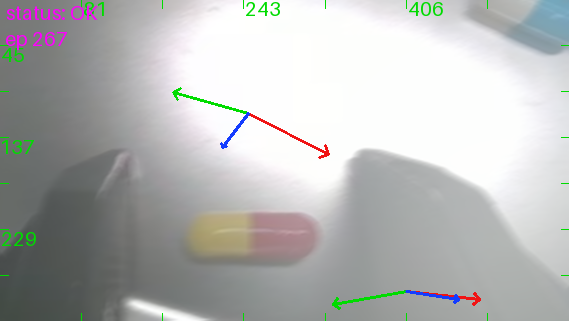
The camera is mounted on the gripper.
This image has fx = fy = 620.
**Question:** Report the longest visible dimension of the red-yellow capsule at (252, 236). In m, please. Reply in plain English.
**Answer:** My estimate is 0.021 m.

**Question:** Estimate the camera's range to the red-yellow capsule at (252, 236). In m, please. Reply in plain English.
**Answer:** The camera is 0.098 m from the red-yellow capsule at (252, 236).

